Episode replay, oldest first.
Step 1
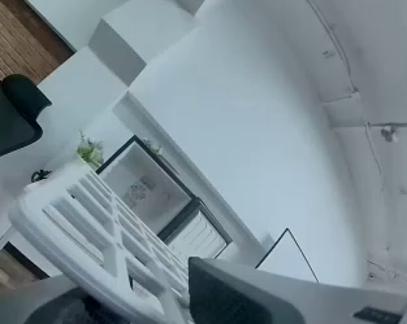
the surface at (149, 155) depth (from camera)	81.6 centimeters
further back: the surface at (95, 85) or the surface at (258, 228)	The surface at (258, 228)
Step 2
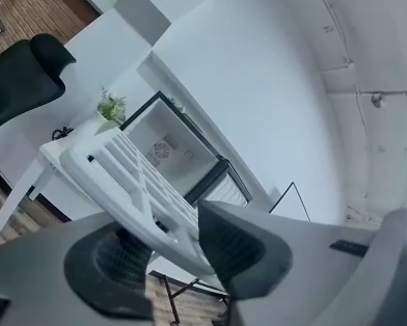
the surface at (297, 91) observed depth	147.0 centimeters
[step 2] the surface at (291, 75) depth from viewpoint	138.3 centimeters
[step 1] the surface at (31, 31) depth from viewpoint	89.3 centimeters
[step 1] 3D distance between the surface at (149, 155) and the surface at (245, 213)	106.9 centimeters
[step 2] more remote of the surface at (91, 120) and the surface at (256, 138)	The surface at (256, 138)
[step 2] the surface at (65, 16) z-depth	51.9 centimeters
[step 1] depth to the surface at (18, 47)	85.9 centimeters
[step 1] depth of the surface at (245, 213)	160.4 centimeters
